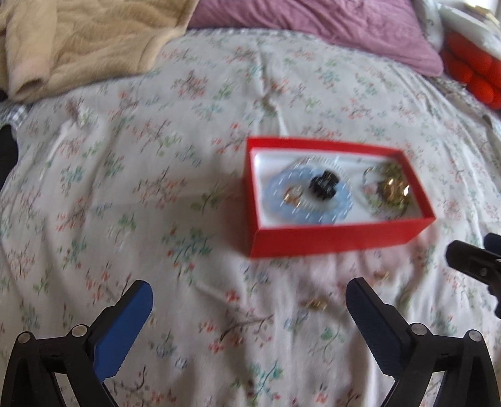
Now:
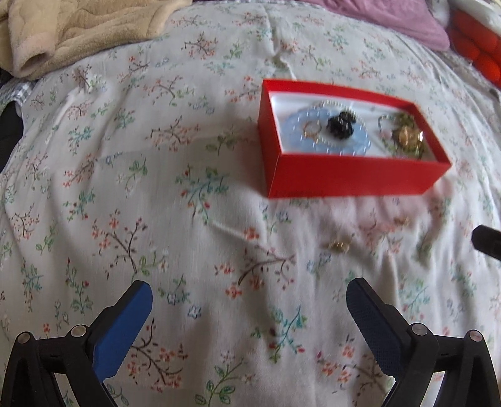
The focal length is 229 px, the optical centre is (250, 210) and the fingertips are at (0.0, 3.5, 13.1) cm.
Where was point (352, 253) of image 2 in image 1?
[329, 310]
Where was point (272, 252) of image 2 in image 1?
[251, 312]
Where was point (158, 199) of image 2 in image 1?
[146, 256]
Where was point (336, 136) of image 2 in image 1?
[318, 197]
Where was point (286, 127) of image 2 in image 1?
[268, 190]
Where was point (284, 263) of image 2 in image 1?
[263, 323]
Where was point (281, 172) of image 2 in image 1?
[260, 241]
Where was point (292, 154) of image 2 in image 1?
[270, 228]
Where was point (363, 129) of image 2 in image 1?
[346, 187]
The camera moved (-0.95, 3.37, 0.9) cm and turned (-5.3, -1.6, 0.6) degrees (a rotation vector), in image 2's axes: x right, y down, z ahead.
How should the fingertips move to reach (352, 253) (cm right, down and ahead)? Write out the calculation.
Match in image 1: (329, 310)
Lens distortion: too large to triangulate
Depth by eye ≈ 17.0 cm
Right of the camera ≈ 8.2 cm
Down from the camera ≈ 3.5 cm
From the fingertips = (right, down, depth) − fingertips = (8.2, 3.5, 17.0) − (0.0, 3.5, 13.1) = (8.2, 0.0, 3.9) cm
Between the fingers? no
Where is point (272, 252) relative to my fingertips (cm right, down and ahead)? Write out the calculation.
Match in image 1: (251, 312)
Lens distortion: too large to triangulate
Depth by eye ≈ 16.6 cm
Right of the camera = (x − centre x) × depth ÷ focal length = (272 − 250) × 16.6 ÷ 229 = 1.6 cm
Down from the camera = (y − centre y) × depth ÷ focal length = (252 − 210) × 16.6 ÷ 229 = 3.0 cm
From the fingertips = (right, down, depth) − fingertips = (1.6, 3.0, 16.6) − (0.0, 3.5, 13.1) = (1.6, -0.5, 3.5) cm
Between the fingers? no
